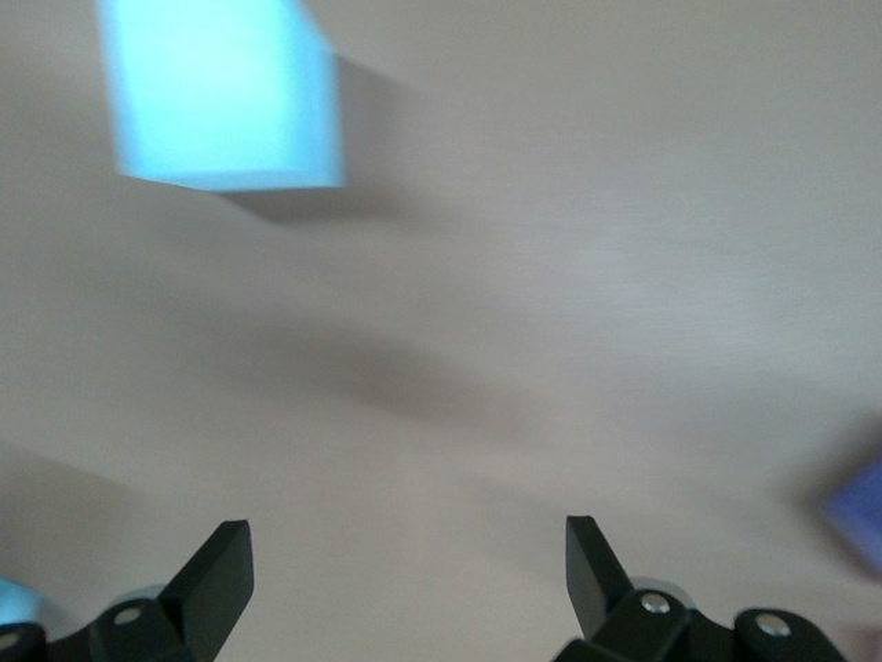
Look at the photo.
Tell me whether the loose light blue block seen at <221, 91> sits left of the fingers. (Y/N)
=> Y
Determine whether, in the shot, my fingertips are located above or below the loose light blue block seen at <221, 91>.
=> below
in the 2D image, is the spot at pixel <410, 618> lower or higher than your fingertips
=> lower
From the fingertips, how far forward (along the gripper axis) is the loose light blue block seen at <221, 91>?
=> about 3.5 cm
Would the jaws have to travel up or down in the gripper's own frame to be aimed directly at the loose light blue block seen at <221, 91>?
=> up
